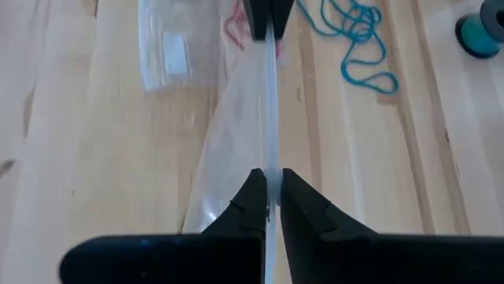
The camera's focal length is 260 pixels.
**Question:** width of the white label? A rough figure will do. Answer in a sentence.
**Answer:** My estimate is 21 millimetres.

